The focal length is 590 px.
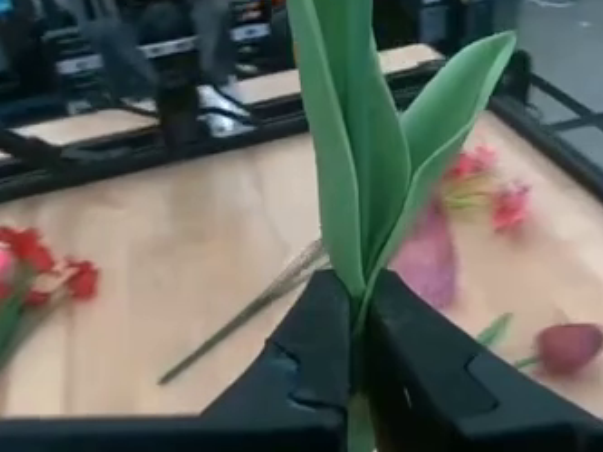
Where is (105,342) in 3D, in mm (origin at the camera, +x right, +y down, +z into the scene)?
(-158, 94, 475)

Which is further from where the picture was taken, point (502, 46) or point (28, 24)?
point (28, 24)

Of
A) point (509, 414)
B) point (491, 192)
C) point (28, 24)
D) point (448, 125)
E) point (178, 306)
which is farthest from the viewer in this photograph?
point (28, 24)

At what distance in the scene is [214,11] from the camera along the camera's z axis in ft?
1.48

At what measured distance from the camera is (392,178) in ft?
0.36

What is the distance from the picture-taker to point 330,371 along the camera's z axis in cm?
6.8

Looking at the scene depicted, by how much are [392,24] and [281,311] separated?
1.98m

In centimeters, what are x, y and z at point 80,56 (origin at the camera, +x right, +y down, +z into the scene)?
(-17.3, -13.3, 44.8)

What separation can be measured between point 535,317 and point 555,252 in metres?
0.08

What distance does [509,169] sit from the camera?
602 mm

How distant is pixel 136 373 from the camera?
0.45 m

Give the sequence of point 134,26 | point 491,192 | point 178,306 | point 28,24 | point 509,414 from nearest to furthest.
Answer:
point 509,414, point 134,26, point 178,306, point 491,192, point 28,24

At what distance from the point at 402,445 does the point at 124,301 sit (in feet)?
1.52

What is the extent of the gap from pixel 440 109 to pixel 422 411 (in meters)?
0.07

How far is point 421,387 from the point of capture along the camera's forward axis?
0.07 m

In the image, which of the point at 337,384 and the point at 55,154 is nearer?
the point at 337,384

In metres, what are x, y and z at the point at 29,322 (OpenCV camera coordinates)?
(-0.230, 0.082, 0.497)

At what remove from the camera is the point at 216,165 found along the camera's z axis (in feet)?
2.17

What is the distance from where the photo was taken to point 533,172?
23.32 inches

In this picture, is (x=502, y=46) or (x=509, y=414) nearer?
(x=509, y=414)

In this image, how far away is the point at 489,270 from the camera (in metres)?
0.49

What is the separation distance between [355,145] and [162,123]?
58.0 centimetres

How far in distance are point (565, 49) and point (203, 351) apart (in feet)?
9.03
